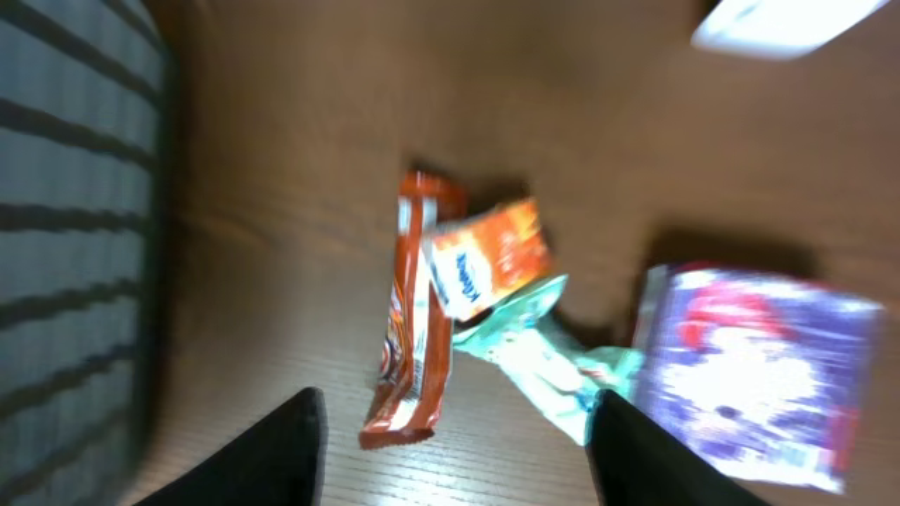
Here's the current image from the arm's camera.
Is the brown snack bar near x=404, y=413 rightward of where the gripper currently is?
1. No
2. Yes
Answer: 1. No
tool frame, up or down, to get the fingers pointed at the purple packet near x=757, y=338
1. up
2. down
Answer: 2. down
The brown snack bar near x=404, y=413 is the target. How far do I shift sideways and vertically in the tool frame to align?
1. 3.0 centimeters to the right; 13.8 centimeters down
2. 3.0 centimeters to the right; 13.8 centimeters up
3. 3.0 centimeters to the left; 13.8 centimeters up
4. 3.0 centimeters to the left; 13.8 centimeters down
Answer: 4. 3.0 centimeters to the left; 13.8 centimeters down
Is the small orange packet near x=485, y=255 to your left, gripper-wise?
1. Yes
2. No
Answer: 2. No
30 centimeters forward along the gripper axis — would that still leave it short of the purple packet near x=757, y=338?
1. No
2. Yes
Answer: 1. No
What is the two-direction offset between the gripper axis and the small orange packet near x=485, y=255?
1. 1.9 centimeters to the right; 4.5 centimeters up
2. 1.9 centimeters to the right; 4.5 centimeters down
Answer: 2. 1.9 centimeters to the right; 4.5 centimeters down
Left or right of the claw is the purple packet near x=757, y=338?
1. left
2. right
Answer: 2. right
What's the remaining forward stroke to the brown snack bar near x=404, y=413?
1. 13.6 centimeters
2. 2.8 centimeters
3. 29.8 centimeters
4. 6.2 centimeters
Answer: 1. 13.6 centimeters
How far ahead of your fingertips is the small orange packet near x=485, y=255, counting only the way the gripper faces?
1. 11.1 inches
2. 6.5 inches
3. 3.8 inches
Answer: 2. 6.5 inches
